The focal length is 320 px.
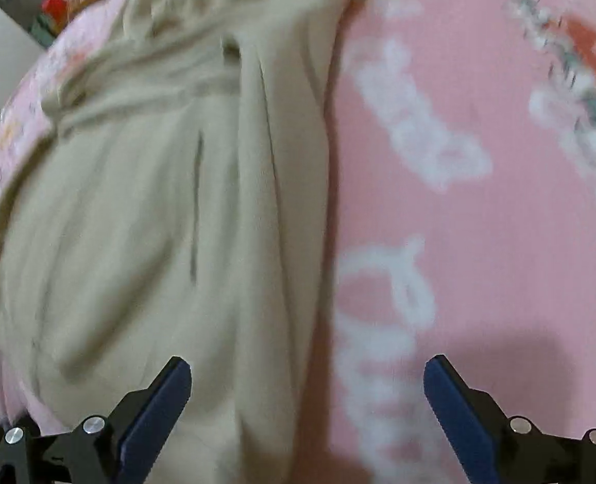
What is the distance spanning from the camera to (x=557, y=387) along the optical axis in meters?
0.120

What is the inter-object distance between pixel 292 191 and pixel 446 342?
11.7 cm

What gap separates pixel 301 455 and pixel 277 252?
0.114 metres

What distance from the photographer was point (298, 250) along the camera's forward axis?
0.170m

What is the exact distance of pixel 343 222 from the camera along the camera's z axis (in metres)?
0.187

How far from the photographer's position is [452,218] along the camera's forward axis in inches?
6.72

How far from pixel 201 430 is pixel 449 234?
18.5cm

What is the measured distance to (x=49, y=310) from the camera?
235 millimetres

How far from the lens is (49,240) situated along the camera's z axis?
270 mm

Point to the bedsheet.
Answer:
[480,241]

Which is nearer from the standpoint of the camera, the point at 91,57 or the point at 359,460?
the point at 359,460

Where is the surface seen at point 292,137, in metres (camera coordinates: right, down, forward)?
(-0.003, -0.062, 0.184)

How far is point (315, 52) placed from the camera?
21.8 cm

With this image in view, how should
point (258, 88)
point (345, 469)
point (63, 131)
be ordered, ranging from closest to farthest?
point (345, 469), point (258, 88), point (63, 131)

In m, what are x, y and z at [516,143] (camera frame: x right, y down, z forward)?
(0.148, -0.071, 0.174)

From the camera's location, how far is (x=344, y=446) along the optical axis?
5.74 inches

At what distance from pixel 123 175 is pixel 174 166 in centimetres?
6.4

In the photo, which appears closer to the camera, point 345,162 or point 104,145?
point 345,162
